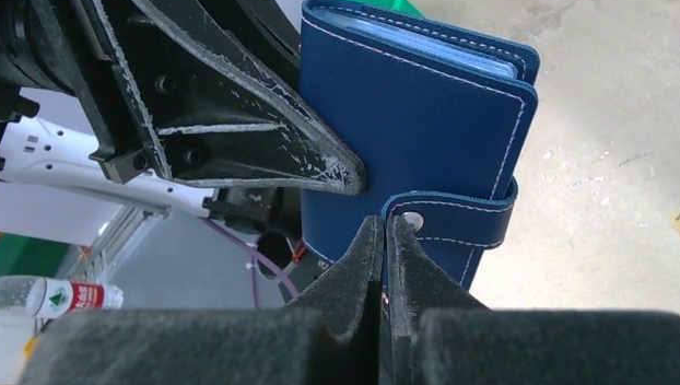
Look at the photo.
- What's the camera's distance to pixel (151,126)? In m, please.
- 0.18 m.
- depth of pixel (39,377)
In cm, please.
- 3 cm.
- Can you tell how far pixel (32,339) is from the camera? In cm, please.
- 296 cm.
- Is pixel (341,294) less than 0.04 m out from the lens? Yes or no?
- No.
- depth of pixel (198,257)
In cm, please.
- 79 cm.
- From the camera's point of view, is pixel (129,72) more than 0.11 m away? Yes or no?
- Yes.
